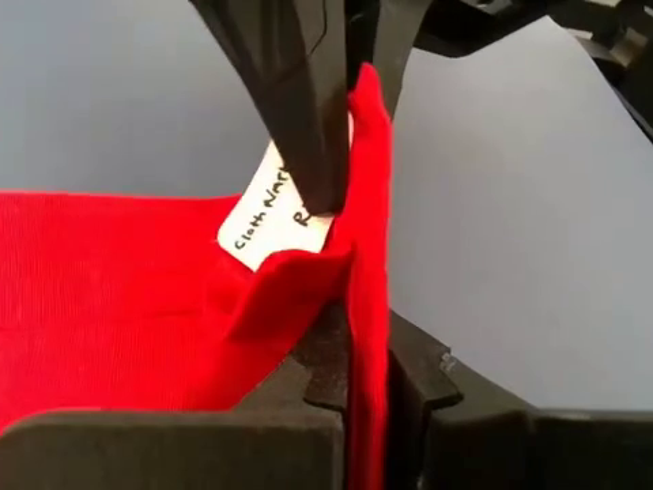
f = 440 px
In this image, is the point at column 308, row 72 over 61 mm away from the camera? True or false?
true

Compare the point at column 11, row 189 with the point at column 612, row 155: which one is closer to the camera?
the point at column 11, row 189

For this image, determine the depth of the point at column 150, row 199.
145 mm

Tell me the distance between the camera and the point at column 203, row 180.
157 mm

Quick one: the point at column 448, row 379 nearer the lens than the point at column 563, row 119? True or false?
true

